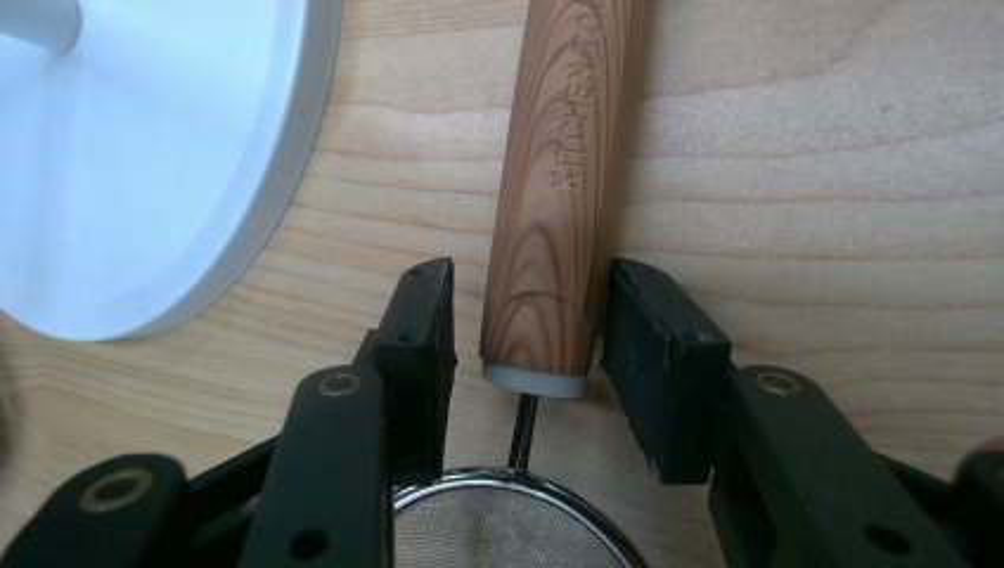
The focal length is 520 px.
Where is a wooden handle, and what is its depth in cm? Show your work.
Location: (581, 60)
Edges: (502, 173), (617, 191)
Size in pixels = sqrt((617 - 502)^2 + (191 - 173)^2) = 116 px
Physical size ≈ 1.9 cm
Depth = focal length * physical size / size in pixels = 520 * 1.9 / 116 = 8.5 cm
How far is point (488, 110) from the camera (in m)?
0.121
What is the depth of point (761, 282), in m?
0.101
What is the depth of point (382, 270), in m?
0.134
